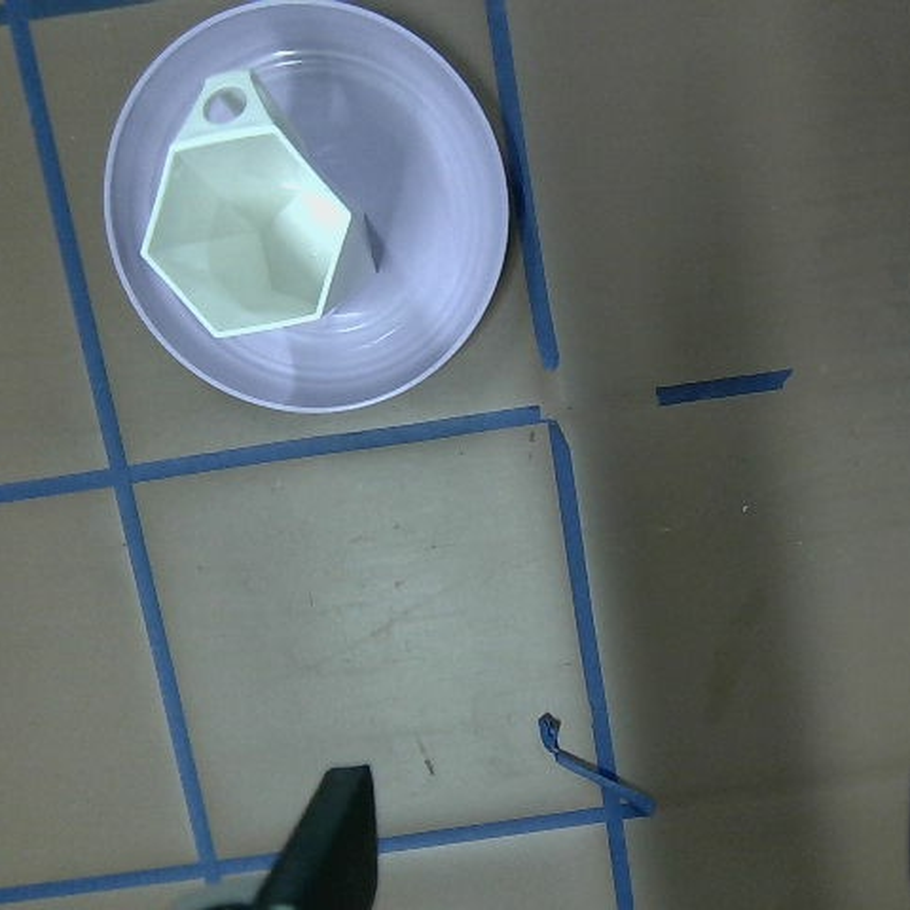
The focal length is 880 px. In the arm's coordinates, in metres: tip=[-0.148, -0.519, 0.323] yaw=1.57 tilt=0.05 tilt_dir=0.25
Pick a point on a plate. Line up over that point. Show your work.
Plate: pixel (423, 228)
Where the gripper would land: (594, 470)
Offset right in the image ≈ -0.089 m
Offset up in the image ≈ 0.130 m
Image right, in the arm's axes = (cos(yaw), sin(yaw)) = (cos(1.57), sin(1.57)) = (0.001, 1.000)
Image up, in the arm's axes = (-sin(yaw), cos(yaw)) = (-1.000, 0.001)
Move = offset right · image right + offset up · image up = -0.089 · (0.001, 1.000) + 0.130 · (-1.000, 0.001) = (-0.130, -0.089) m
Target = tip + move = (-0.148, -0.519) + (-0.130, -0.089) = (-0.278, -0.608) m
Distance to move = √((-0.130)² + (-0.089)²) = 0.158 m
Lined up before moving (within 0.02 m)? 0.158 ≥ 0.02, so no
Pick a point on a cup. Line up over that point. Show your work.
Cup: pixel (245, 236)
Where the gripper would land: (594, 470)
Offset right in the image ≈ -0.175 m
Offset up in the image ≈ 0.125 m
Image right, in the arm's axes = (cos(yaw), sin(yaw)) = (cos(1.57), sin(1.57)) = (0.001, 1.000)
Image up, in the arm's axes = (-sin(yaw), cos(yaw)) = (-1.000, 0.001)
Move = offset right · image right + offset up · image up = -0.175 · (0.001, 1.000) + 0.125 · (-1.000, 0.001) = (-0.125, -0.175) m
Target = tip + move = (-0.148, -0.519) + (-0.125, -0.175) = (-0.273, -0.694) m
Distance to move = √((-0.125)² + (-0.175)²) = 0.215 m
Lined up before moving (within 0.02 m)? 0.215 ≥ 0.02, so no
